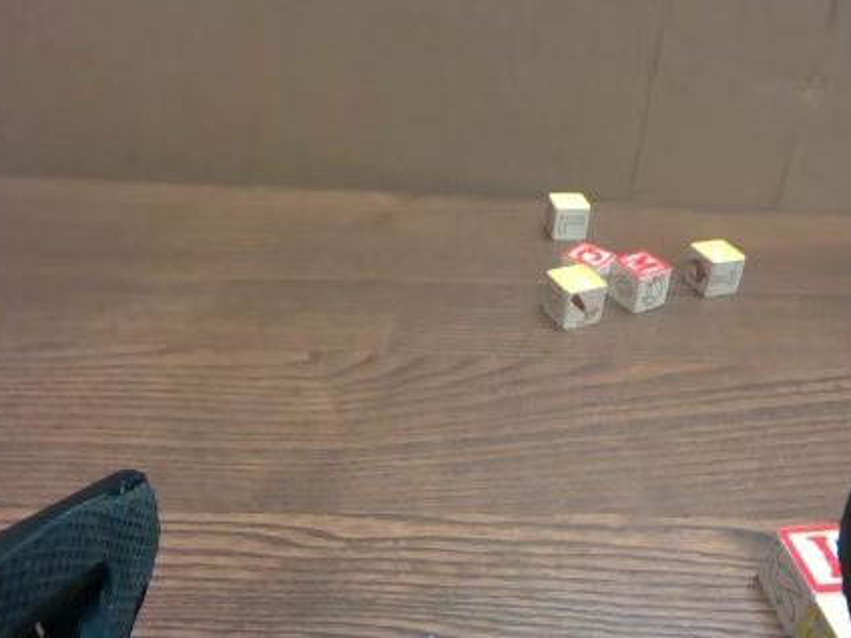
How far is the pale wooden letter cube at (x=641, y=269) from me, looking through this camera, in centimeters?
45.1cm
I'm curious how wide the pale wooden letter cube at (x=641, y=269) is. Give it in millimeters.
39mm
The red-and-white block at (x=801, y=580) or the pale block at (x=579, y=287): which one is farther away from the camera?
the pale block
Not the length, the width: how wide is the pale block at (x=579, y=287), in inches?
1.6in
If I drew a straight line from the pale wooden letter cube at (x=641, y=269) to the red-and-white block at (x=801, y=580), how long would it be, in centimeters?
23.8cm
